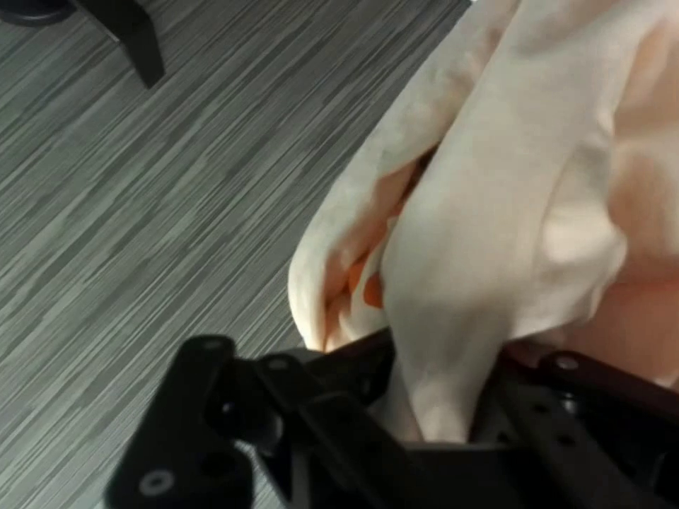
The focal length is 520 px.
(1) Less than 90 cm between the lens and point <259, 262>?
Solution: yes
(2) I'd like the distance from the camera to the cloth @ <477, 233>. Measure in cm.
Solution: 12 cm
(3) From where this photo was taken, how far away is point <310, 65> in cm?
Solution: 47 cm
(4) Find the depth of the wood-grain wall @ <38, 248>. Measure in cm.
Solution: 39 cm
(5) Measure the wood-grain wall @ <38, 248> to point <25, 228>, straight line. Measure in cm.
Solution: 2 cm
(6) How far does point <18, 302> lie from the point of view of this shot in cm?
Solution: 38 cm
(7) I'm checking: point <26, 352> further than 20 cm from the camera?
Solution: yes
